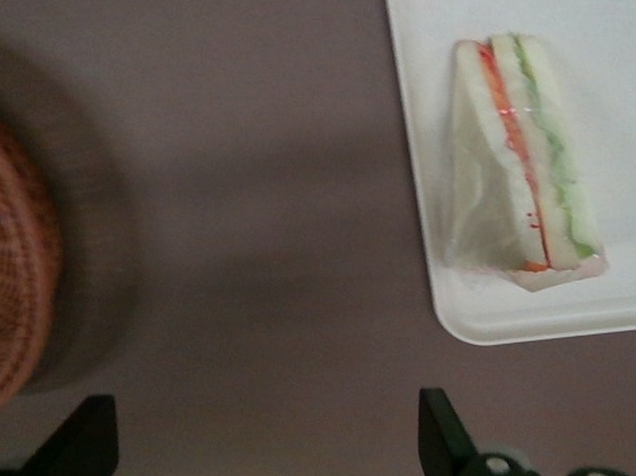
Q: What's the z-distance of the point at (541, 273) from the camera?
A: 255 mm
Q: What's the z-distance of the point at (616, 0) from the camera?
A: 286 mm
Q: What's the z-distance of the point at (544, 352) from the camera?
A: 365 mm
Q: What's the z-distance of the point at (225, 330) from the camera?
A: 405 mm
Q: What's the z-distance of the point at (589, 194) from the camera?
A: 323 mm
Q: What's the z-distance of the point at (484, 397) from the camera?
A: 385 mm
